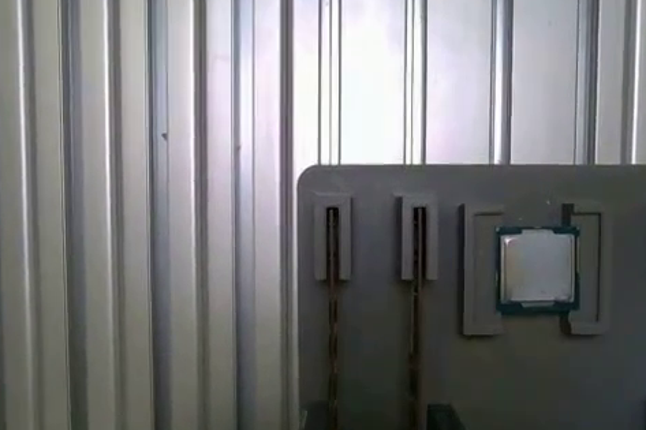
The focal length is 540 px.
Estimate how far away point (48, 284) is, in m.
0.252
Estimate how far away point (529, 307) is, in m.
0.235
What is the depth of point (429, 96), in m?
0.246
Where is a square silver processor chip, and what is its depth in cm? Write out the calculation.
Pixel: (538, 257)
Opposite edges: (538, 228), (538, 311)
Apparent size = 311 - 228 = 83 px
Physical size ≈ 3.6 cm
Depth = focal length × physical size / apparent size = 540 × 3.6 / 83 = 23.4 cm
